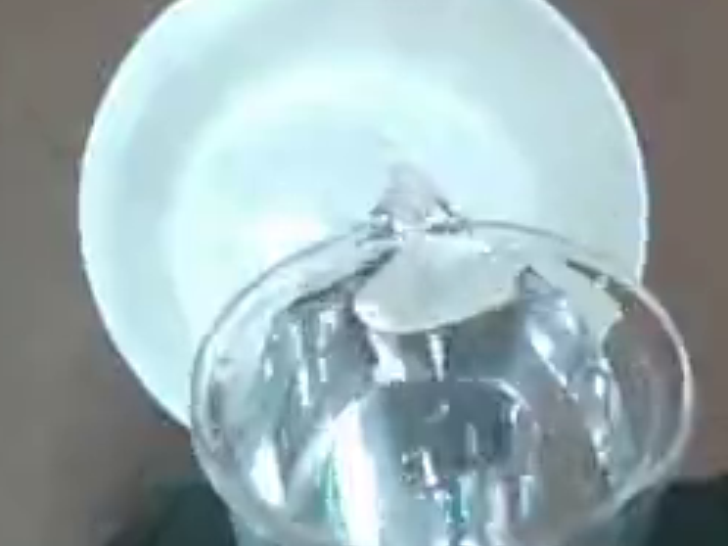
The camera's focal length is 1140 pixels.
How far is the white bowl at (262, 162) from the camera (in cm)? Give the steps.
Real size ≈ 11.7 cm
Edges: (81, 233), (604, 64)
Size in pixels = sqrt((604 - 81)^2 + (233 - 64)^2) = 550 px
Depth = focal length * real size / size in pixels = 1140 * 11.7 / 550 = 24.3 cm
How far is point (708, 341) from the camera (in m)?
0.30
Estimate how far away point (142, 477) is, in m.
0.26
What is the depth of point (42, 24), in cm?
27.9
